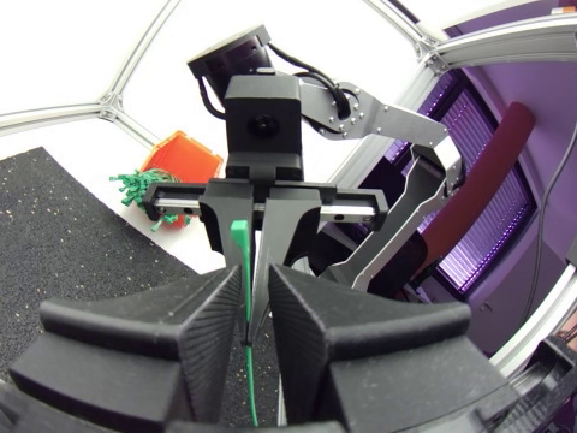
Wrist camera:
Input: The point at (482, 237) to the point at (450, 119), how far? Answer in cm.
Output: around 161 cm
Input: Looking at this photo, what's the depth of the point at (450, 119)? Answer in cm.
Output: around 238 cm
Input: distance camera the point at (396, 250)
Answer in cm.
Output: around 44 cm
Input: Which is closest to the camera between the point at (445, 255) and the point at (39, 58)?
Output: the point at (39, 58)
